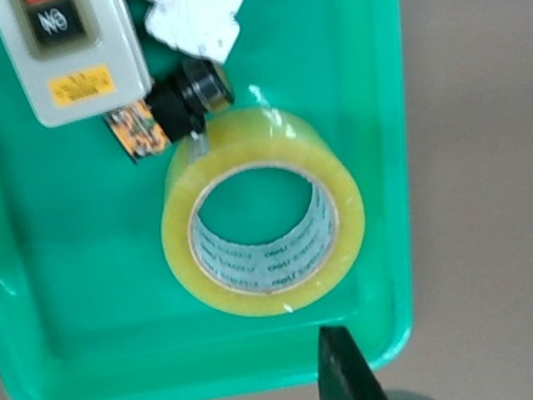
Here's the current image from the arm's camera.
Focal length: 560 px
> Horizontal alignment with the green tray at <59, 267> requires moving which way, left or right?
Easy: left.
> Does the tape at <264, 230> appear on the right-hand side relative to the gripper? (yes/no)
Yes
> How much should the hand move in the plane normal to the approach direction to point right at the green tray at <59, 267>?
You'd move 7.6 centimetres to the left and 4.4 centimetres down.
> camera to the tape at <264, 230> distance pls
The depth is 35.7 centimetres.
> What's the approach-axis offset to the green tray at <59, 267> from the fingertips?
19.1 centimetres along the approach axis.
